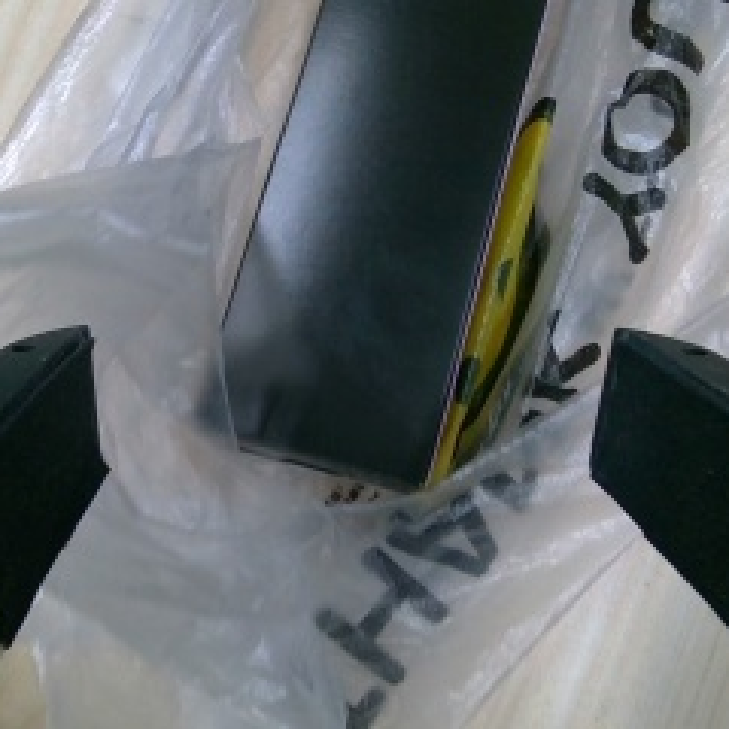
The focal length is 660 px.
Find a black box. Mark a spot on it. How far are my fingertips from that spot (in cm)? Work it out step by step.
Where the fingertips would meet: pixel (356, 408), depth ≈ 11.4 cm
Black box: pixel (387, 229), depth ≈ 15.2 cm
Forward = object depth - fingertip depth = 15.2 - 11.4 = 3.8 cm
Right of the fingertips ≈ 1.0 cm
Down from the fingertips ≈ -3.9 cm
Distance = √(forward² + right² + down²) = √(3.8² + 1.0² + (-3.9)²) = 5.5 cm
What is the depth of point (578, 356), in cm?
17.7
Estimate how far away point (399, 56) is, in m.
0.159
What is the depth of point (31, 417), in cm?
8.1
